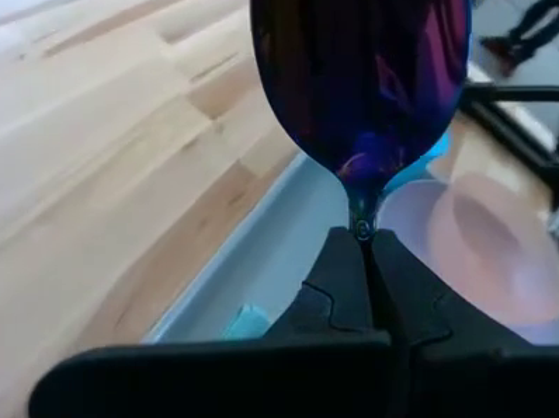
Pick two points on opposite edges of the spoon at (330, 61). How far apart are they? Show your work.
Real size ≈ 4.4 cm
Opposite edges: (257, 61), (467, 61)
Size in pixels = 467 - 257 = 210 px
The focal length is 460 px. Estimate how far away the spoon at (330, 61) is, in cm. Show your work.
Distance = focal length · real size / size in pixels = 460 · 4.4 / 210 = 9.6 cm
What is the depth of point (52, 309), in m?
0.290
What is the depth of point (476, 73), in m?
0.860
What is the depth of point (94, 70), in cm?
40.8
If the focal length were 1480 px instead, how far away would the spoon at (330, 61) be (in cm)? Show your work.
Distance = focal length · real size / size in pixels = 1480 · 4.4 / 210 = 31.0 cm
